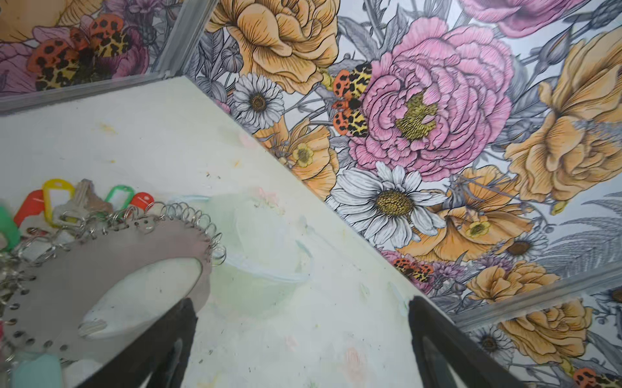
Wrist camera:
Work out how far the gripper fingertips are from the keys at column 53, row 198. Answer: 0.274 m.
